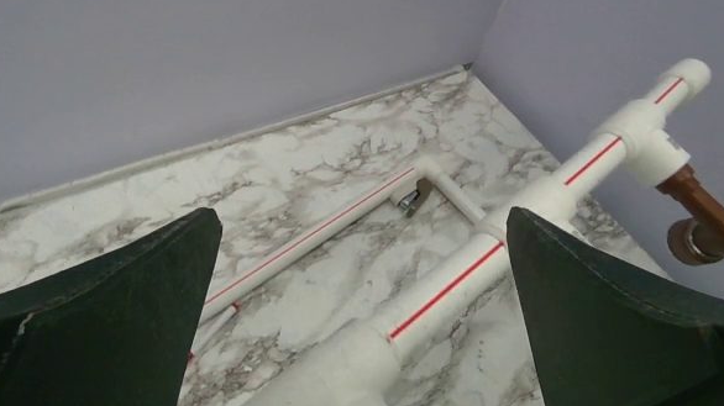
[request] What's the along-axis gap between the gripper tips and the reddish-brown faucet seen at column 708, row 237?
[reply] Approx. 3.9 inches.
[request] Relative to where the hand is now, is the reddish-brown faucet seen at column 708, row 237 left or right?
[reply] For the reddish-brown faucet seen at column 708, row 237, it's right.
